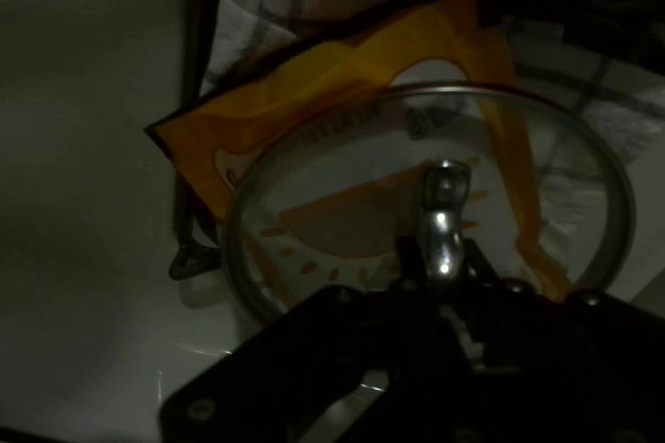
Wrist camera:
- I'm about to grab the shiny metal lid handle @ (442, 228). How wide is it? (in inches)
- 0.6 inches
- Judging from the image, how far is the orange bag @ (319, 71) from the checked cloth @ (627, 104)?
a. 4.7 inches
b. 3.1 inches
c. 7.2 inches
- a
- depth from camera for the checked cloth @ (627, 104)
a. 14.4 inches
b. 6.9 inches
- b
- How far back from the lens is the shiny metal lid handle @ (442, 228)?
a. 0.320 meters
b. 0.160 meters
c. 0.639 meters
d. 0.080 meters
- b
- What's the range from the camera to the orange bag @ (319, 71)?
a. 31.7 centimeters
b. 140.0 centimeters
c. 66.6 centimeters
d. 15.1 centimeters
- d
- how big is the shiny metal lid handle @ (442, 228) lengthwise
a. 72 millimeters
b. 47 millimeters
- b
